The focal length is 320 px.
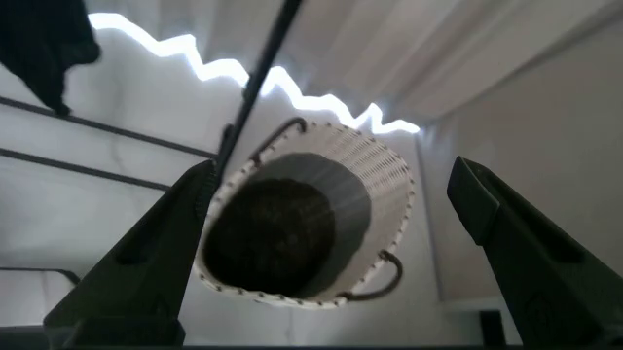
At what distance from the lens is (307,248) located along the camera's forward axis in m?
0.954

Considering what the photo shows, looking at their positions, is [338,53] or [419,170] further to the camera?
[419,170]

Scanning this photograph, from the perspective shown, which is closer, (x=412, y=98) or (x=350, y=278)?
(x=350, y=278)

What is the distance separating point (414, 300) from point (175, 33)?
1233 millimetres

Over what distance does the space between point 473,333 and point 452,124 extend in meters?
0.814

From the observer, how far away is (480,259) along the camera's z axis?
105.2cm

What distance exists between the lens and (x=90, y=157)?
0.849m

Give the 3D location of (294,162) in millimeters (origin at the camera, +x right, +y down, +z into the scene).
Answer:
(-34, -32, 802)

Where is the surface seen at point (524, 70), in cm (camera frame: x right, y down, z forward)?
(76.1, -36.9, 108.4)

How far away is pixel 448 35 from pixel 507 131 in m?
0.406

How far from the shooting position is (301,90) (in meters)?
1.195

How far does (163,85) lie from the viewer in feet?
3.280

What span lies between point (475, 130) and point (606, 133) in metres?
0.393

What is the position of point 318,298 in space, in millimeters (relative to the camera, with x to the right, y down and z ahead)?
(20, 222, 561)

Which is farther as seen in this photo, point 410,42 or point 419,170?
point 419,170

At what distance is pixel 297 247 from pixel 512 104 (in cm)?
90.7

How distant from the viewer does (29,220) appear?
0.745 m

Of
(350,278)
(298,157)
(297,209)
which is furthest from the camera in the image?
(297,209)

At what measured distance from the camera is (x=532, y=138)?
101.7 centimetres

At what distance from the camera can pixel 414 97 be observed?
1234 millimetres

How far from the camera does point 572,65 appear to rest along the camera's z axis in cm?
96.8

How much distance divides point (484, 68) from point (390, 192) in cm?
67.2

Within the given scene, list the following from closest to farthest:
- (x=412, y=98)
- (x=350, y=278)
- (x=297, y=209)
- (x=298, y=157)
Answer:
(x=350, y=278) < (x=298, y=157) < (x=297, y=209) < (x=412, y=98)
